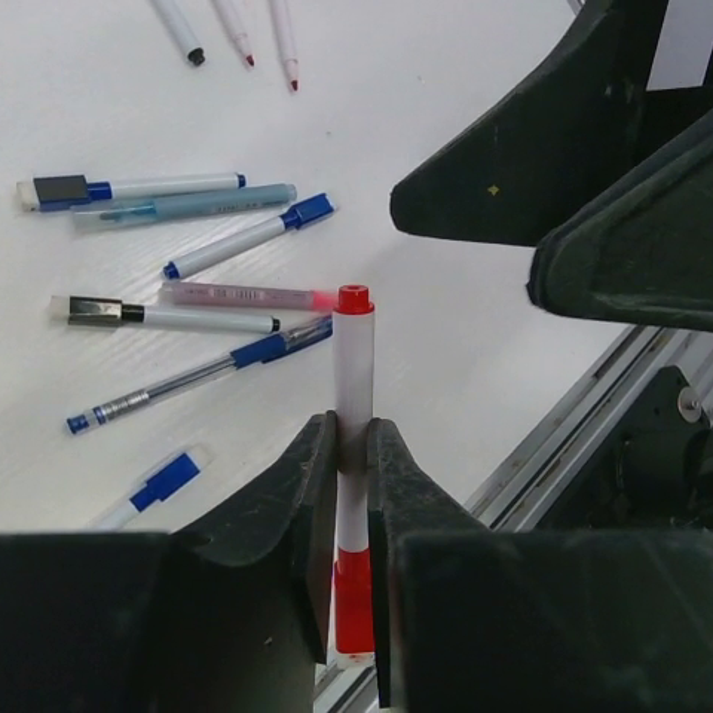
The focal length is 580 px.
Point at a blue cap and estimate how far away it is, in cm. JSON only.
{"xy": [315, 208], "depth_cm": 33.5}
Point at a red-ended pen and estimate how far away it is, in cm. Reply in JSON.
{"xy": [354, 318], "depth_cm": 13.5}
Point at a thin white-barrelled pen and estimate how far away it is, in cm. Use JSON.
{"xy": [285, 40], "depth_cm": 34.8}
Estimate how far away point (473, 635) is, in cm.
3.0
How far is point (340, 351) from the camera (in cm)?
13.8
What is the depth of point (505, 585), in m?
0.032
